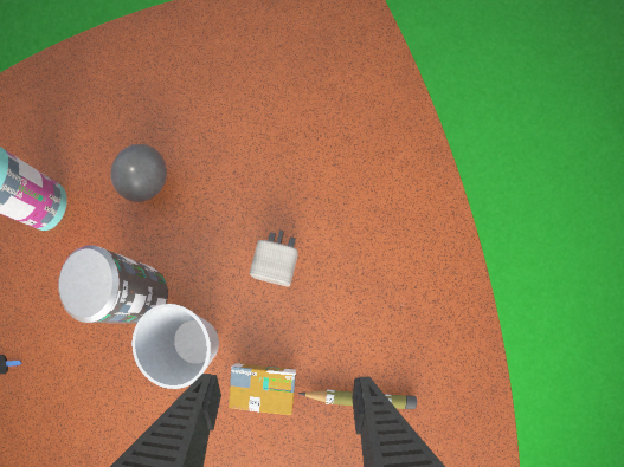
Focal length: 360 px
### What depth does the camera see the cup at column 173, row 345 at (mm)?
357 millimetres

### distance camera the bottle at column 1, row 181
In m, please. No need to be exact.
0.28 metres

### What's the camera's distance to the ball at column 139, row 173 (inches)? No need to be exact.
14 inches

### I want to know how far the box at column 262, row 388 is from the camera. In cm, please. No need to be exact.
33 centimetres

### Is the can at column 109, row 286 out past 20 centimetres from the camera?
yes

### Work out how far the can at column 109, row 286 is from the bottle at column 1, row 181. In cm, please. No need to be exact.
19 centimetres

